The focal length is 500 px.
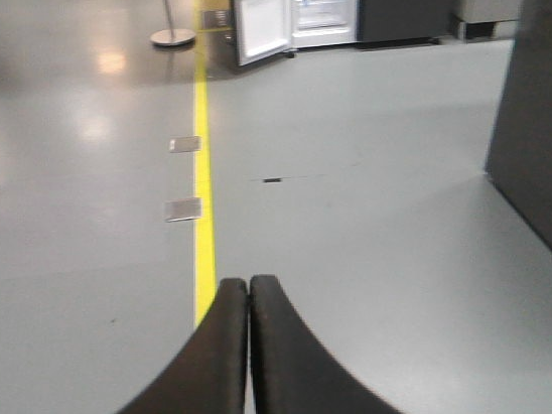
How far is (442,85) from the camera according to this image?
2319 mm

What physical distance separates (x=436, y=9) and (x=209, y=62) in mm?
1251

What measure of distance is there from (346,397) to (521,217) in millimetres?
1638

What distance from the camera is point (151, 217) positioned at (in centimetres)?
160.2

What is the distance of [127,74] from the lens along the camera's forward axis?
8.679 feet

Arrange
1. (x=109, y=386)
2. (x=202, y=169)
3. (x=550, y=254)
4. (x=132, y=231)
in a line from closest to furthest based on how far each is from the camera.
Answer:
(x=109, y=386), (x=550, y=254), (x=132, y=231), (x=202, y=169)

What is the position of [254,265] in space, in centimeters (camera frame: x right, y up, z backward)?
(-6.1, -16.4, -140.7)

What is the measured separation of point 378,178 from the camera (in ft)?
5.672

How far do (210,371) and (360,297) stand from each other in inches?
49.69

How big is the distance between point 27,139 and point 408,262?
1.638m

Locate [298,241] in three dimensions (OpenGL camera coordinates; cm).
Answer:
(6.6, -10.1, -148.7)

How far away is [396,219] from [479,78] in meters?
1.176

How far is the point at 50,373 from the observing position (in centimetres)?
113.9

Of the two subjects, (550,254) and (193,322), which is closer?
(193,322)

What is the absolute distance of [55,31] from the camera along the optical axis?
3356mm

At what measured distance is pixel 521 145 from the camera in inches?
60.14

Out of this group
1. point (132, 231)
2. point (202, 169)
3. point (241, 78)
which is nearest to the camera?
point (132, 231)

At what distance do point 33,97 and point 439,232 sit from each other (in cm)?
205.0

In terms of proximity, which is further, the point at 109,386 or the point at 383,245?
the point at 383,245

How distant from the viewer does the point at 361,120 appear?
2.084 m

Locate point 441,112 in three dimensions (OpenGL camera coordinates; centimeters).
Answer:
(68.4, 39.4, -210.3)

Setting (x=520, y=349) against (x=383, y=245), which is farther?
(x=383, y=245)

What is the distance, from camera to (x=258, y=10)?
242.3 centimetres
